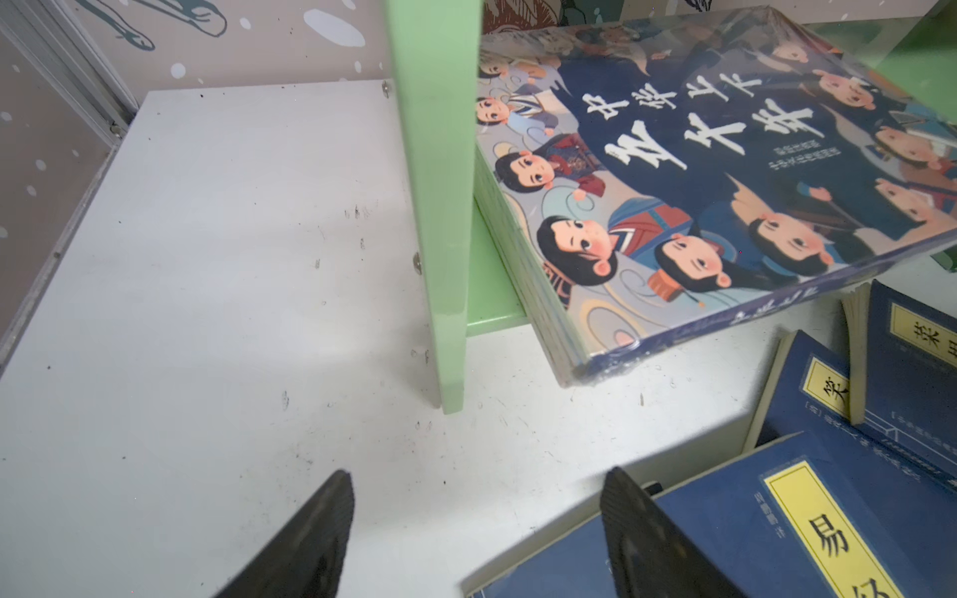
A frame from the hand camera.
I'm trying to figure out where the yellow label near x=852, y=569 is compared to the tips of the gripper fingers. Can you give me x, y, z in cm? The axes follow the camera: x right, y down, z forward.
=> [19.8, 8.6, 8.2]
